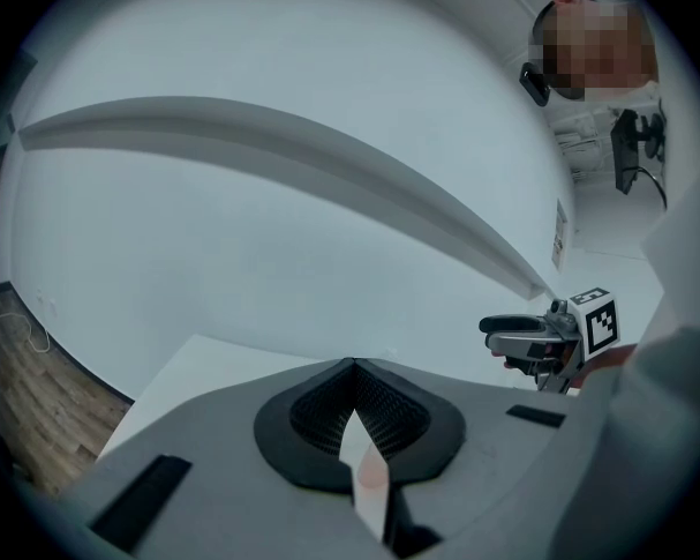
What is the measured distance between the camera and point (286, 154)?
49.5 cm

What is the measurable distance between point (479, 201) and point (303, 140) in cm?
67.7

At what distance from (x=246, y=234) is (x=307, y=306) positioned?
0.323 meters

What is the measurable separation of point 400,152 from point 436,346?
0.887 meters

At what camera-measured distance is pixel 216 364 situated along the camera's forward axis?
1.330ft

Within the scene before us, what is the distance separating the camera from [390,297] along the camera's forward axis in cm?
69.6

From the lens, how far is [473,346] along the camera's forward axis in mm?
937

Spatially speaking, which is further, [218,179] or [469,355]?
[469,355]

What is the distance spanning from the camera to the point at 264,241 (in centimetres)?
53.6

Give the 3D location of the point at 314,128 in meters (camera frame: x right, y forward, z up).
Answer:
(-0.102, 0.389, 0.424)

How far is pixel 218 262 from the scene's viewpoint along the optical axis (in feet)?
1.658

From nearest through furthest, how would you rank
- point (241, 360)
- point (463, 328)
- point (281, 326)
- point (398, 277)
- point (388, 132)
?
point (388, 132)
point (241, 360)
point (281, 326)
point (398, 277)
point (463, 328)

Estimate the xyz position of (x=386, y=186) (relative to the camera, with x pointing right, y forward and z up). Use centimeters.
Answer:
(14.1, 60.7, 35.8)

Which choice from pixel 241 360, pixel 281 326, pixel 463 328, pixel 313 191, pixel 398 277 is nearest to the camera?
pixel 241 360

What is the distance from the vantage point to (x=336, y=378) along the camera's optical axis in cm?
9.0

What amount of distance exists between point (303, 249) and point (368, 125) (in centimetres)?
43.7

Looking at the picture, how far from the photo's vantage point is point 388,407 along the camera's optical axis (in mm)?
72

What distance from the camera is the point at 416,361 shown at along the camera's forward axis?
81.2 centimetres

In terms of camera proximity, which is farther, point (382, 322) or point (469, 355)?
point (469, 355)

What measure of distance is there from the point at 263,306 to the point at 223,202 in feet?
1.248

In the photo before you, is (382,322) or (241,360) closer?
(241,360)

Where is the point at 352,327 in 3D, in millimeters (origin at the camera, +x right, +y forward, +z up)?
(9, 676, -188)

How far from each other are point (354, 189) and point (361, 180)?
46 millimetres
